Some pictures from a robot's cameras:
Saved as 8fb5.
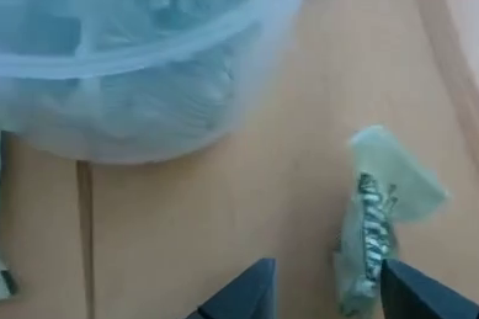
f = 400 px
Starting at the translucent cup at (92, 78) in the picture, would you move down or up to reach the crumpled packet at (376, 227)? down
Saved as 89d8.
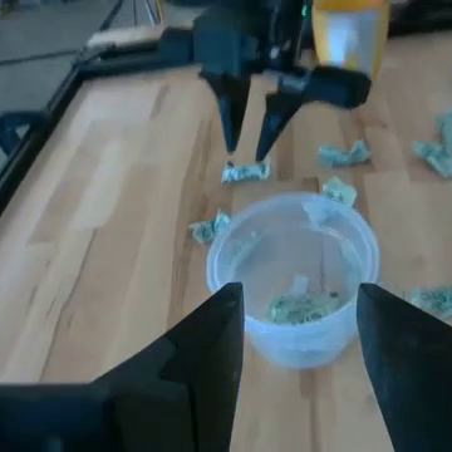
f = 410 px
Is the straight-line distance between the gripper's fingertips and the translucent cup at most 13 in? yes
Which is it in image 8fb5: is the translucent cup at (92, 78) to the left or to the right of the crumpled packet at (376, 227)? left
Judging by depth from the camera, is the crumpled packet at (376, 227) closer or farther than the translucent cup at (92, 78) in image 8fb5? farther
